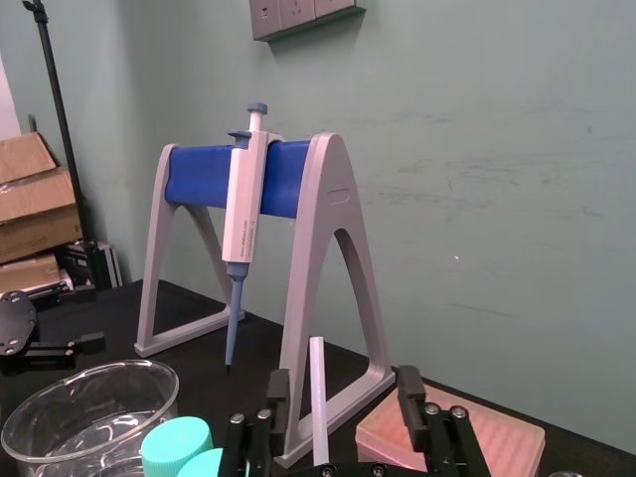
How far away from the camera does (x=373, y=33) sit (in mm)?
681

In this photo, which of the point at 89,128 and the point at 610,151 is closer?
the point at 610,151

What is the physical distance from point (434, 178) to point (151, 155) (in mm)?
967

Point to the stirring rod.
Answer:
(319, 397)

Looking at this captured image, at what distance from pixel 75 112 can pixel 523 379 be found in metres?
1.800

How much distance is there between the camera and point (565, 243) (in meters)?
0.565

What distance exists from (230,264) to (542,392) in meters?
0.571

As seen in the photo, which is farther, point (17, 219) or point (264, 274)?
point (17, 219)

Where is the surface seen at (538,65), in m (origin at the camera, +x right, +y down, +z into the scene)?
(0.300, -0.250, 0.538)

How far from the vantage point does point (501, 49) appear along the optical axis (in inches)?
22.10

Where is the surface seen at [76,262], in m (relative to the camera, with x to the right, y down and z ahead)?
(-1.008, 0.074, 1.591)

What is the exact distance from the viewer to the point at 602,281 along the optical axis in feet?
1.795

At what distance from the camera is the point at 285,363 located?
12.92 inches

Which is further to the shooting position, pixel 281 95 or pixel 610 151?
pixel 281 95

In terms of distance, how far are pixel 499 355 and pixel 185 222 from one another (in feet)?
3.186

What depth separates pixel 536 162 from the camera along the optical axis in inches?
22.29

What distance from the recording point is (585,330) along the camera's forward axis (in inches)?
22.63

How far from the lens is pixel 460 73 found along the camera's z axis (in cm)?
60.4
